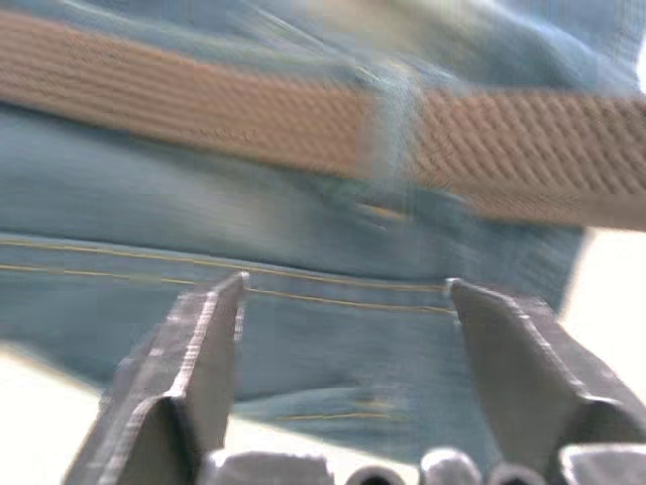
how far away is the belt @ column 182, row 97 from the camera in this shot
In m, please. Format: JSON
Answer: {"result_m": 0.154}
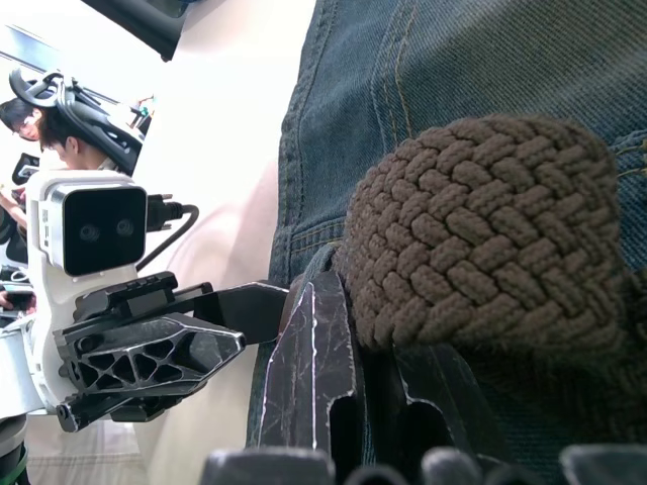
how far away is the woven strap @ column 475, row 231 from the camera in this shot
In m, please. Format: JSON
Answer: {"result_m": 0.061}
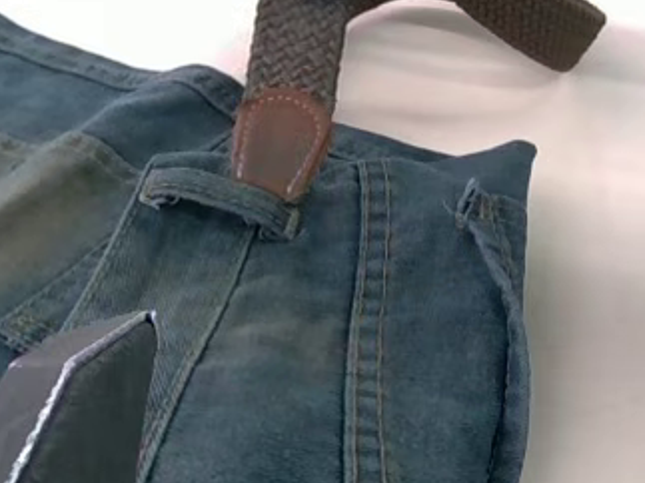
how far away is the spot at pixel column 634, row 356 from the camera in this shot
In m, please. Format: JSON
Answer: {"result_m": 0.243}
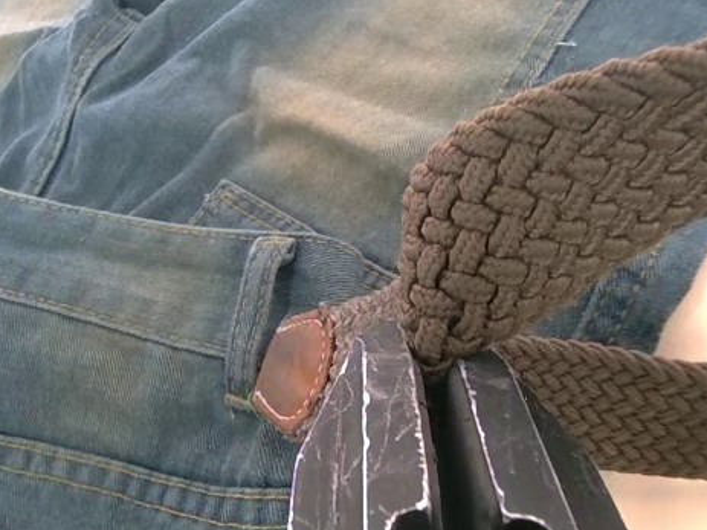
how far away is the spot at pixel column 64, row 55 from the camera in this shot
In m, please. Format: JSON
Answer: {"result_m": 0.302}
